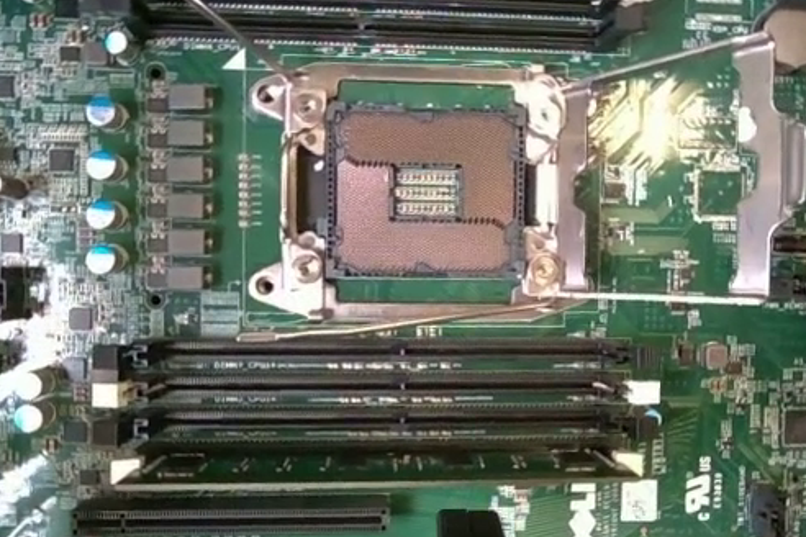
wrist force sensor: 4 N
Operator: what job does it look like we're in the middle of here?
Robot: It looks like computer motherboard assembly or servicing, with the CPU socket opened up.
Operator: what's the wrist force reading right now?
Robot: The wrist force sensor reads 4 N.
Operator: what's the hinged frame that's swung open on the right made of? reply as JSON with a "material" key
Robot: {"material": "metal"}
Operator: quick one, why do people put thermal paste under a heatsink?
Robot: It fills tiny air gaps so heat moves from the chip to the heatsink better.
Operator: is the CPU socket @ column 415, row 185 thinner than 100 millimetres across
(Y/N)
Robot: Y
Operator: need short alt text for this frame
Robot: Top view of a green circuit board
